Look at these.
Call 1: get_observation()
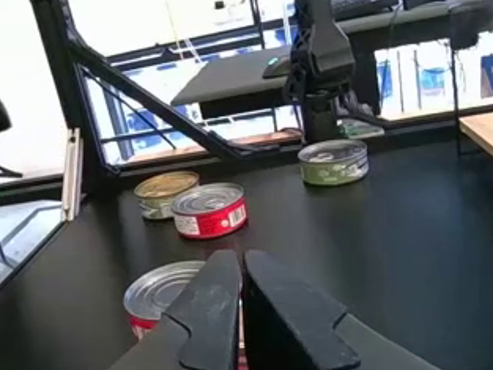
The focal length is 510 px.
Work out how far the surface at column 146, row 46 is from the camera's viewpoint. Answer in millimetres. It's roughly 2567 millimeters from the lens.
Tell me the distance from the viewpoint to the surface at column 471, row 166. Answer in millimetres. 629 millimeters.
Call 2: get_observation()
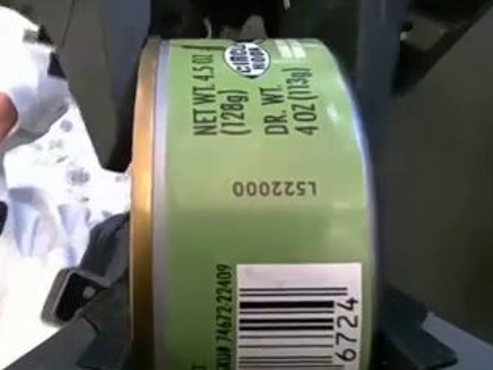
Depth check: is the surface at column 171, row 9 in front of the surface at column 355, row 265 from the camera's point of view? no
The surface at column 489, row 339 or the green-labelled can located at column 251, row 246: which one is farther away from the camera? Probably the surface at column 489, row 339.
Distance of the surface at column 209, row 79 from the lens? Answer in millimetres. 76 millimeters.
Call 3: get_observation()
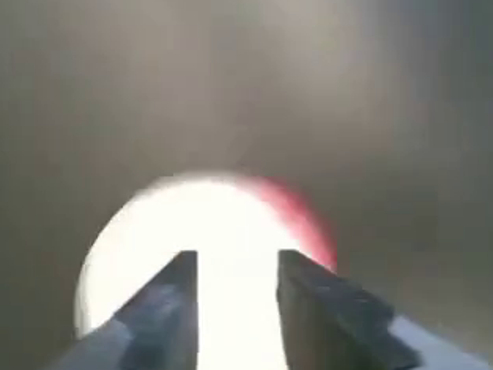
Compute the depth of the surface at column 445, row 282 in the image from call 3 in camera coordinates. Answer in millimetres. Roughly 192 millimeters.
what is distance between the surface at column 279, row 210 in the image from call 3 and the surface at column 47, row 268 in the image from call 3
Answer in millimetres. Around 110 millimeters, point to point.
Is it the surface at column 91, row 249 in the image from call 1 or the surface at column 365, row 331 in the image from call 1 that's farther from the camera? The surface at column 91, row 249 in the image from call 1, it's more distant.
